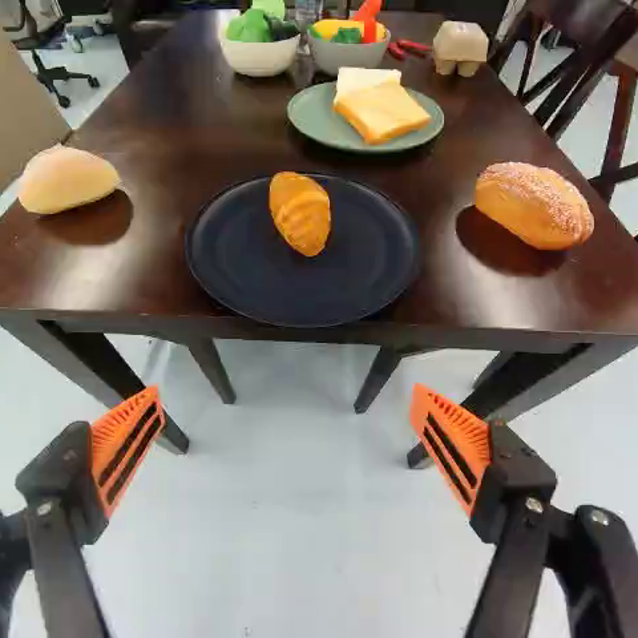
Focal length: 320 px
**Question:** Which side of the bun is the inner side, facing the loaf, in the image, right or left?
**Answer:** left

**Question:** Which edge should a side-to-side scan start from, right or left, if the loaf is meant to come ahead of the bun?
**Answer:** left

